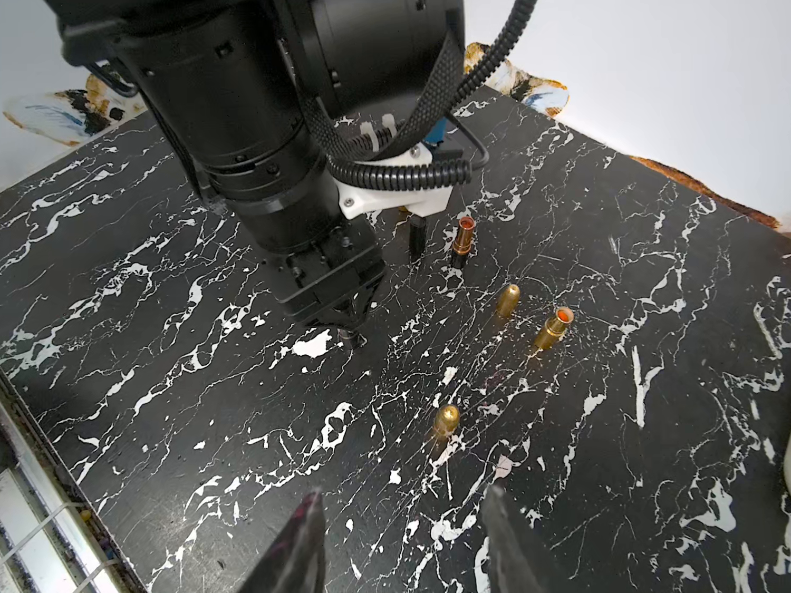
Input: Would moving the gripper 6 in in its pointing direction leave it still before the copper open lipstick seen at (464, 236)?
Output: yes
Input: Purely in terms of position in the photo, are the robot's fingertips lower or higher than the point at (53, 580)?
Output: higher
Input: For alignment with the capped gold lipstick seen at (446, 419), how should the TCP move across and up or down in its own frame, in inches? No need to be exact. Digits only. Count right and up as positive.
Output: [1, -4]
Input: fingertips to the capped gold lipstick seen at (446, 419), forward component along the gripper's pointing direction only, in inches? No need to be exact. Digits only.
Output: 6
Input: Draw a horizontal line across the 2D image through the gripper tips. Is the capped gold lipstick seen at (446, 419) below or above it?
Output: above
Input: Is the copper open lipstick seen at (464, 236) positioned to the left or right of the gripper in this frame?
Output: right
